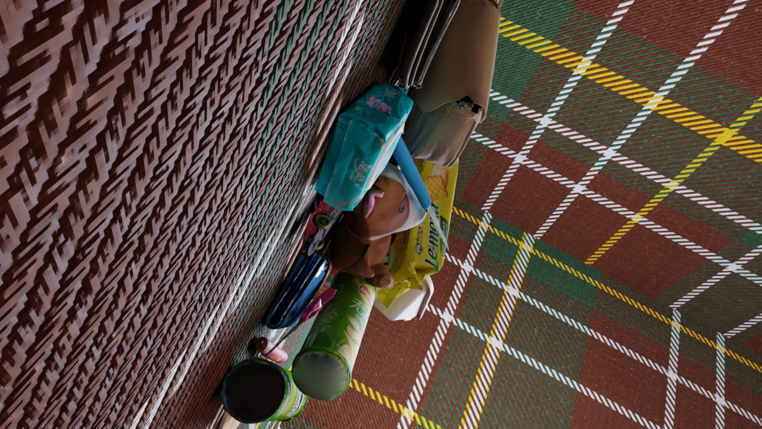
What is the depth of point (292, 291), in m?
0.683
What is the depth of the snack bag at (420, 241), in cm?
85.0
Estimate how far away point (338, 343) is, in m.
0.685
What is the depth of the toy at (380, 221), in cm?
71.2
